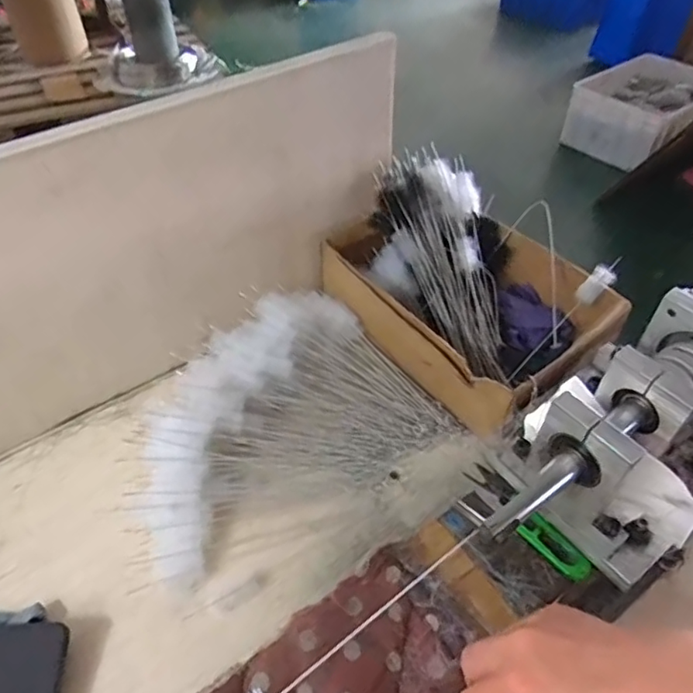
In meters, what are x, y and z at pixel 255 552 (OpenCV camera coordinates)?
(-0.078, 0.176, 0.481)

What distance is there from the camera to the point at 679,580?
0.46 meters

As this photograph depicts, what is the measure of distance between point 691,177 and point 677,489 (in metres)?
1.97

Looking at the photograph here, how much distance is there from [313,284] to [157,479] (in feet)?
0.96

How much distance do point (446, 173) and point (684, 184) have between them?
5.836 feet

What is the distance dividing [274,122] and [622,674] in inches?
19.09

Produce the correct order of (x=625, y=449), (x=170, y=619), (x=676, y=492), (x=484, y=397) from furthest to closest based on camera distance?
1. (x=484, y=397)
2. (x=170, y=619)
3. (x=676, y=492)
4. (x=625, y=449)

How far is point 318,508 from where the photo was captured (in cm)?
50.4

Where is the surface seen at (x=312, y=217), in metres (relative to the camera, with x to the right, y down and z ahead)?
(-0.038, -0.144, 0.626)

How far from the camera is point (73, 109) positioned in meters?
2.26

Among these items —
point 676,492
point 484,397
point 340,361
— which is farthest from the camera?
point 340,361

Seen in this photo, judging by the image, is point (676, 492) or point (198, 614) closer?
point (676, 492)

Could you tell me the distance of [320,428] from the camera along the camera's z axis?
54.6cm

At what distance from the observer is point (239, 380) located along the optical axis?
550 millimetres

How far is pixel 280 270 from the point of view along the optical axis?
62.8 cm

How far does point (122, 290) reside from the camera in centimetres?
54.6

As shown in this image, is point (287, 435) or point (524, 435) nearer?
point (524, 435)

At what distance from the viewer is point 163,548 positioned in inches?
18.47

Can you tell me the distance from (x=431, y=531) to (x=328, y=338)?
0.784 feet

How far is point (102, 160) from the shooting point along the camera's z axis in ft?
1.50

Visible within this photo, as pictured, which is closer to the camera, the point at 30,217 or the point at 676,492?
the point at 676,492

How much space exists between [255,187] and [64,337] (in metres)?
0.23

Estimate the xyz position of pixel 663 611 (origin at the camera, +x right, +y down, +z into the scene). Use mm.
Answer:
(255, 213, 452)
